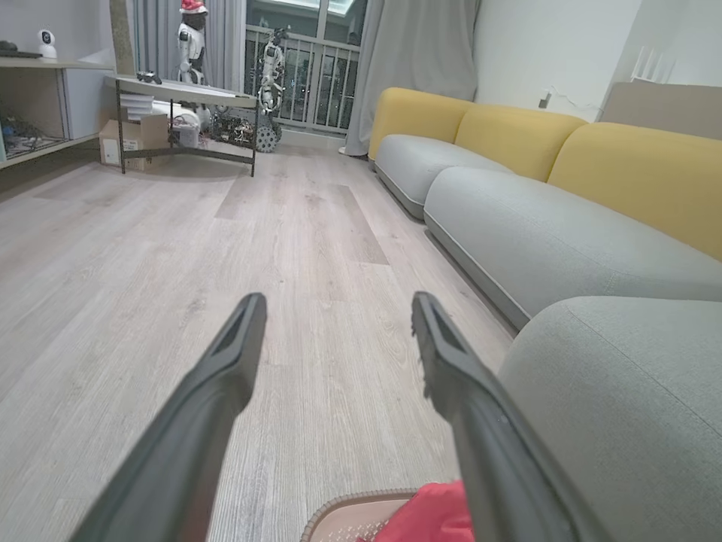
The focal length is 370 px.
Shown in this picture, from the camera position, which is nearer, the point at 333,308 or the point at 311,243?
the point at 333,308

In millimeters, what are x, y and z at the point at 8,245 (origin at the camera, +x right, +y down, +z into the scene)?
(-1115, -81, 1085)

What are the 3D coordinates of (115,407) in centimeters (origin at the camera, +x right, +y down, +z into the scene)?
(-46.2, 25.7, 67.3)

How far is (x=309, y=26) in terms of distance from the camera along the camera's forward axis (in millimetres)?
3310

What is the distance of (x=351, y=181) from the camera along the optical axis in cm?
262.0

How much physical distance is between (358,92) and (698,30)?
240.5 cm

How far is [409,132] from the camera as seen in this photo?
2820mm

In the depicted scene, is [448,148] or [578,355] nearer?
[578,355]

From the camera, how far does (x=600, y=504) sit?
1.600 ft

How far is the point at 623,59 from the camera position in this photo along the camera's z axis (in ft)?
6.086

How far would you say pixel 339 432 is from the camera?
28.40 inches

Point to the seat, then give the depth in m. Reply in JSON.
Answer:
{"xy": [667, 406], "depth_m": 0.446}

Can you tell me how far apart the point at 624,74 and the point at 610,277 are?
5.504 ft

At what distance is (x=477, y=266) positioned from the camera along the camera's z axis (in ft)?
4.336

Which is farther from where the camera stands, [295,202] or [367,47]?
[367,47]

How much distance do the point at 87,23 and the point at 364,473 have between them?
2913 mm

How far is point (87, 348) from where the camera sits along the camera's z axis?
2.571 feet

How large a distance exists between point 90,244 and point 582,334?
1396 millimetres

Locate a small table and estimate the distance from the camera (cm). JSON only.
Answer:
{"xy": [186, 93], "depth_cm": 175.2}
